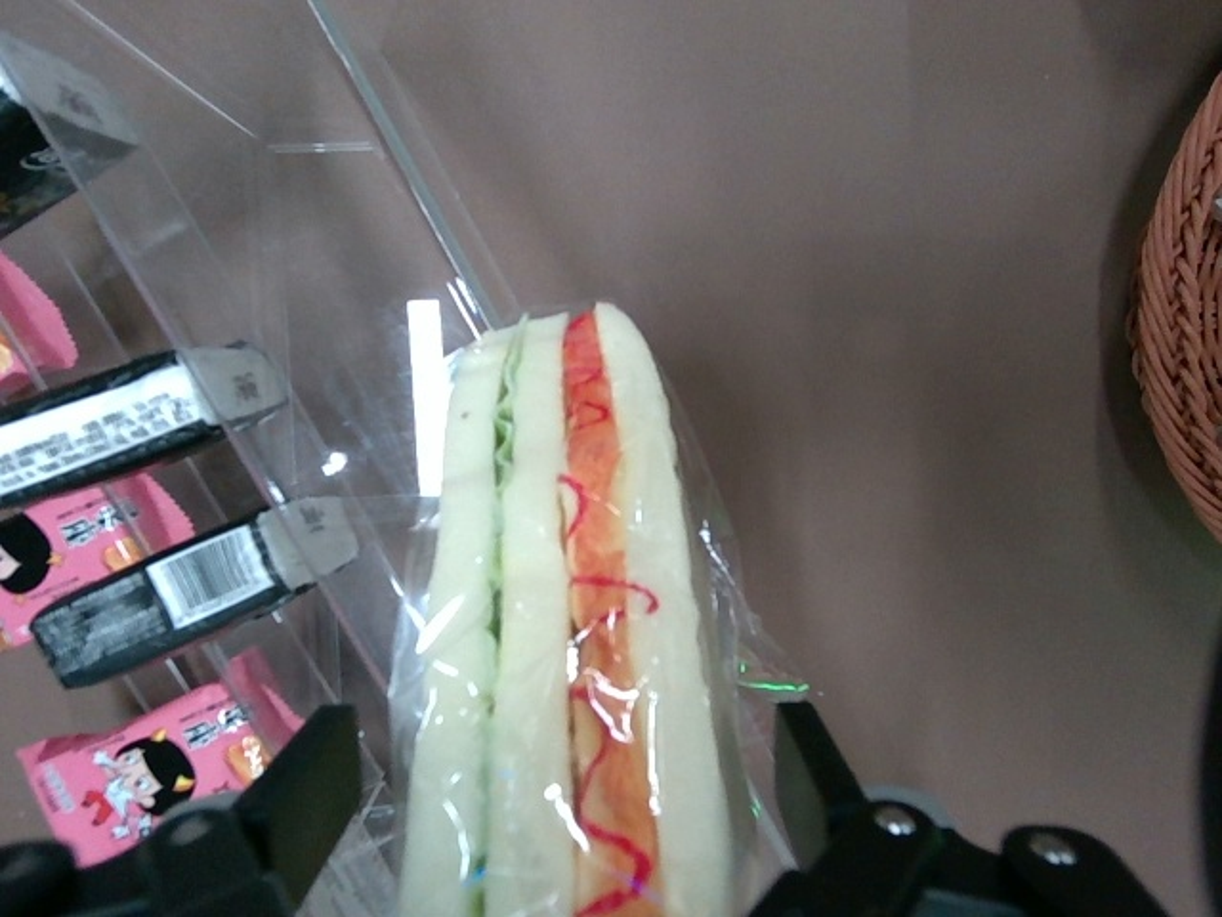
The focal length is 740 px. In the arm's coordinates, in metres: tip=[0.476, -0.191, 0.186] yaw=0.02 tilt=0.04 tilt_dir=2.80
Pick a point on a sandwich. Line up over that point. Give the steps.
Sandwich: pixel (566, 782)
Where the gripper would land: (573, 712)
Gap right in the picture ≈ 0.004 m
Gap up in the picture ≈ 0.009 m (as if seen from straight overhead; perspective puts the point's pixel below the landing spot)
Picture right, in the arm's axes = (cos(yaw), sin(yaw)) = (cos(0.02), sin(0.02)) = (1.000, 0.020)
Picture up, in the arm's axes = (-sin(yaw), cos(yaw)) = (-0.020, 1.000)
Move = gap right * picture right + gap up * picture up = 0.004 * (1.000, 0.020) + 0.009 * (-0.020, 1.000) = (0.004, 0.009) m
Goal = tip + move = (0.476, -0.191) + (0.004, 0.009) = (0.480, -0.182) m
Distance to move = sqrt(0.004^2 + 0.009^2) = 0.010 m
Lined up before moving (within 0.02 m)? 0.010 < 0.02, so yes
